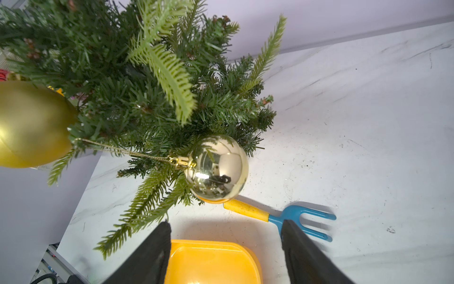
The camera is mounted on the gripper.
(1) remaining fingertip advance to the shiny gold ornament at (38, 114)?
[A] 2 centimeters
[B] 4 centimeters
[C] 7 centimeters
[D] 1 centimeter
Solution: [B]
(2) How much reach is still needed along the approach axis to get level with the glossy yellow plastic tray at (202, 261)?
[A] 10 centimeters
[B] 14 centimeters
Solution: [B]
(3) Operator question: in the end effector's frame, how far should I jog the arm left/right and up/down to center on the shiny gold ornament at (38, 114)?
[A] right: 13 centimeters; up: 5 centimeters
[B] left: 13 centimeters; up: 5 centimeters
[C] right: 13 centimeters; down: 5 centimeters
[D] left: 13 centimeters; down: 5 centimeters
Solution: [B]
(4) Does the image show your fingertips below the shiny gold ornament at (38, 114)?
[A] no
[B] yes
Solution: [B]
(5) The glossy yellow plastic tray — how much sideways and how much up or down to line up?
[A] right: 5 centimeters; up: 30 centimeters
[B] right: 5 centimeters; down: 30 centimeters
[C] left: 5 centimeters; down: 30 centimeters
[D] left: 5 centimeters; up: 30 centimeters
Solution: [C]
